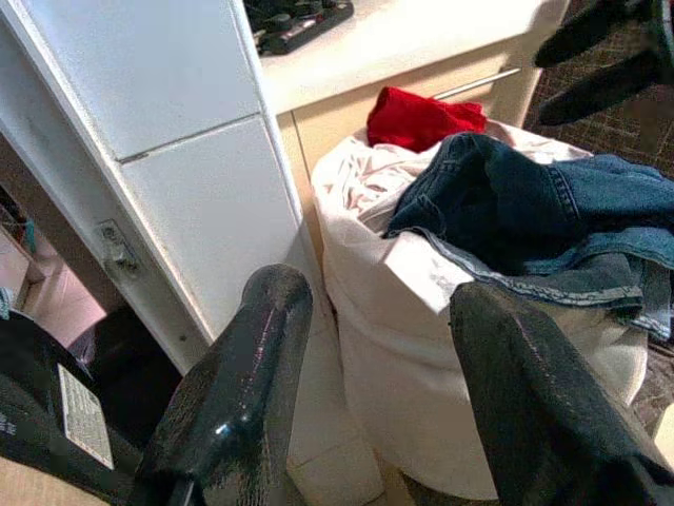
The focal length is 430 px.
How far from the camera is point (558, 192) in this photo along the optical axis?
32.3 cm

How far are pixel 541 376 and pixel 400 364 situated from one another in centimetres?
27.6

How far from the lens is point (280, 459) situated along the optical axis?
0.07 m

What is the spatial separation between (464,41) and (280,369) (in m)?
0.62

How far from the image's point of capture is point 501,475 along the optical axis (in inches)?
3.00

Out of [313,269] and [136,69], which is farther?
[313,269]

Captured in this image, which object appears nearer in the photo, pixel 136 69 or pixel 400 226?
pixel 136 69

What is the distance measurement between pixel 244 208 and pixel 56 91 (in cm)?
13.9

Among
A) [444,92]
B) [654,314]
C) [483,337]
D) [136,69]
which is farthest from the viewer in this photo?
[444,92]

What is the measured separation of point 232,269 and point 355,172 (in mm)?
156

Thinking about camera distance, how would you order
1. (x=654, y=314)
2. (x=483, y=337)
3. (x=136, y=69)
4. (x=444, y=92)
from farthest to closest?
(x=444, y=92)
(x=654, y=314)
(x=136, y=69)
(x=483, y=337)

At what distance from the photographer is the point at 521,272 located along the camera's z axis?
33.1cm

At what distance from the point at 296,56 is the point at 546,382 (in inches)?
23.39

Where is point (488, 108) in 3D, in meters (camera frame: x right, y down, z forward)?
(0.241, -0.237, 0.697)

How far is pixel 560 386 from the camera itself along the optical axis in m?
0.06

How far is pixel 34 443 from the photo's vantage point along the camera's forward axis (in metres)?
0.18

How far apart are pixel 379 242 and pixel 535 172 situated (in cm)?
13.2

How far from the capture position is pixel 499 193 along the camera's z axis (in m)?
0.34

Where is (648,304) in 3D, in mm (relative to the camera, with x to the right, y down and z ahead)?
(235, 39, 326)

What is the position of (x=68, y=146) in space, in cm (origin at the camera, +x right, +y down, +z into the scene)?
(-16.1, -6.4, 25.4)

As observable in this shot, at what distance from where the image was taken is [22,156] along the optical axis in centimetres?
24.6

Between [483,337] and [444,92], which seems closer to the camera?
[483,337]

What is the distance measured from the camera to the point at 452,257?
29.5cm
